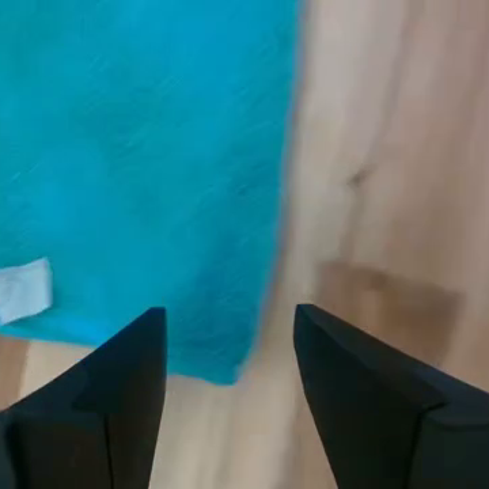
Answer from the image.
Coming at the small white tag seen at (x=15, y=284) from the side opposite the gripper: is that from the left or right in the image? left
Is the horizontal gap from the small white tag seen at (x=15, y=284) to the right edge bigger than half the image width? yes
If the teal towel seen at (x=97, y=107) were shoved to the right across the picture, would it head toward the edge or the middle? the middle
